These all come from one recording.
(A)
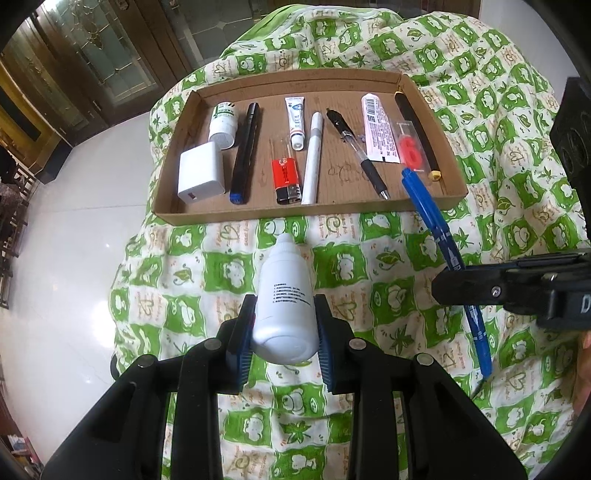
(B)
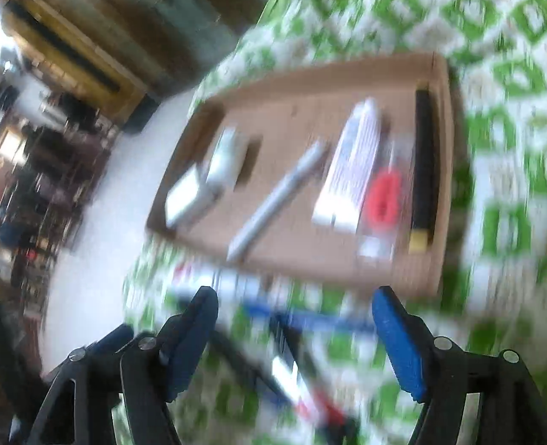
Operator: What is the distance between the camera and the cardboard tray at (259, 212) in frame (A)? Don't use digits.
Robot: Nineteen centimetres.
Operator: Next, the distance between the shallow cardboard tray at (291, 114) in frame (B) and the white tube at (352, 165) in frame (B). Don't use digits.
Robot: Eleven centimetres.
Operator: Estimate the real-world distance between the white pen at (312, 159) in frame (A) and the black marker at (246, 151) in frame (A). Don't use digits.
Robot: Seven centimetres.
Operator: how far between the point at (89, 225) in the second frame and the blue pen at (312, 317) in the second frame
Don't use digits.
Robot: Two hundred eighty centimetres.
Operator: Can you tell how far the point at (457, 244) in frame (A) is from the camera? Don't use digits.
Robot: Eighteen centimetres.
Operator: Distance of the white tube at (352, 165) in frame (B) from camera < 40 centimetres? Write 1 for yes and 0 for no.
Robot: 1
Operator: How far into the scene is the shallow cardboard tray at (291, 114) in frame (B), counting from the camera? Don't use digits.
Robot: Twenty-six centimetres.
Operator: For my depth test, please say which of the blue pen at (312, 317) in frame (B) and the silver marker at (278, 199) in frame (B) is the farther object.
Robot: The silver marker.
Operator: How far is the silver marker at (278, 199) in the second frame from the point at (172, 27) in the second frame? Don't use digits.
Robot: One hundred seventy-five centimetres.
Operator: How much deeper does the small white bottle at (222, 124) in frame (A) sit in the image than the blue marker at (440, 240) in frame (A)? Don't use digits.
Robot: Eleven centimetres.
